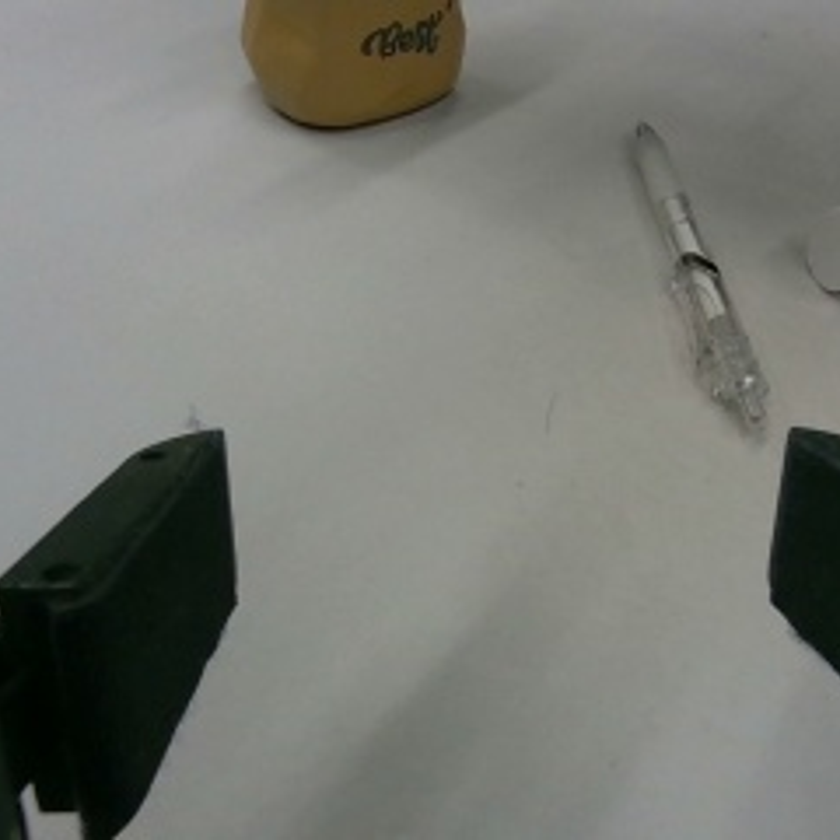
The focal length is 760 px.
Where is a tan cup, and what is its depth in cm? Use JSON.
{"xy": [355, 61], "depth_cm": 26.6}
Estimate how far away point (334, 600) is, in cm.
16.4
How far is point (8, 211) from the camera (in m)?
0.245
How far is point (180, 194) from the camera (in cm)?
25.6
